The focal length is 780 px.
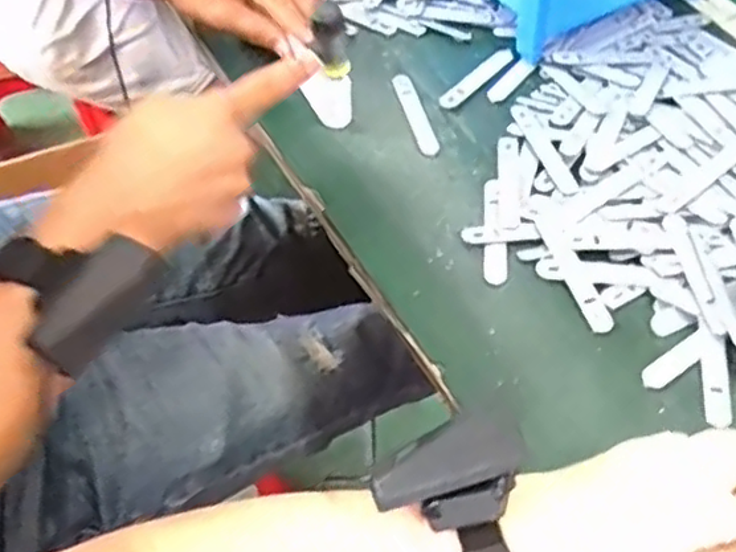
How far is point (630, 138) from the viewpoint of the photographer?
577mm

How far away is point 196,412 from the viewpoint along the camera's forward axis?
642 millimetres

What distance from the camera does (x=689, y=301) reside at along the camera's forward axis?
1.599ft

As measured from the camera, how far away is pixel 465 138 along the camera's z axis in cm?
59.9

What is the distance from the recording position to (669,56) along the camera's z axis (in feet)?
2.136

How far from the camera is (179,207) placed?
470 mm

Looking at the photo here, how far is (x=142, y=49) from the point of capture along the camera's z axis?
1224 mm

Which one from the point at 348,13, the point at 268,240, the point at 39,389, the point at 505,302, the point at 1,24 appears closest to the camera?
the point at 39,389

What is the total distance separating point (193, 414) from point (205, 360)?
5.8 centimetres

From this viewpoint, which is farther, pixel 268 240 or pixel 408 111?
pixel 268 240

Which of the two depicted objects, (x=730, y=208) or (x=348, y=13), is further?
(x=348, y=13)

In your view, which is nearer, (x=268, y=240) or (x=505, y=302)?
(x=505, y=302)

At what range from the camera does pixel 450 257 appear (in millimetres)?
525

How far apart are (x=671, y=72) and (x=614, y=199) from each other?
0.171m

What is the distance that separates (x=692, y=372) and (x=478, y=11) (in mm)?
398

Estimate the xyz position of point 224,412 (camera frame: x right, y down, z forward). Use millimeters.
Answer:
(-115, 110, 650)

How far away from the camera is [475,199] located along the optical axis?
1.829ft

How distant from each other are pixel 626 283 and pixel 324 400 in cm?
32.2

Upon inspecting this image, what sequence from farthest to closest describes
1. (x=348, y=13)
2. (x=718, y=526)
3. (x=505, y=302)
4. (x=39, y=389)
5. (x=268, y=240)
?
(x=268, y=240)
(x=348, y=13)
(x=505, y=302)
(x=39, y=389)
(x=718, y=526)

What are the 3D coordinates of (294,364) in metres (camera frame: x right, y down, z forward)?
(-0.065, 0.080, 0.719)

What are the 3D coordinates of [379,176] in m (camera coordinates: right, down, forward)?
(0.009, -0.073, 0.577)

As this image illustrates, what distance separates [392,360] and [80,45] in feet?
2.307

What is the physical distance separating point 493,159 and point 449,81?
0.098m
